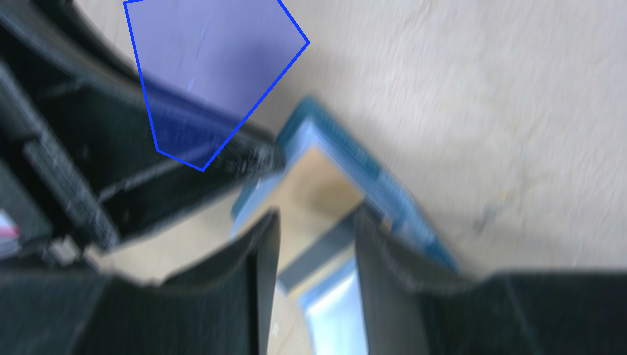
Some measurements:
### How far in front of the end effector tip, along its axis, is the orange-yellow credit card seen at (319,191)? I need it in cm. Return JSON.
{"result_cm": 1.7}

